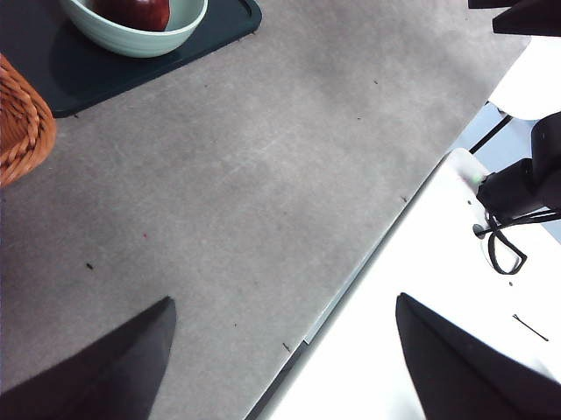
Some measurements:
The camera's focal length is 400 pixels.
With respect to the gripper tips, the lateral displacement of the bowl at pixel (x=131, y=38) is five inches left.
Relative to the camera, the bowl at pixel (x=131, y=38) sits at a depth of twelve inches.
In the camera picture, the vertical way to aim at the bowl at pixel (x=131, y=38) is up.
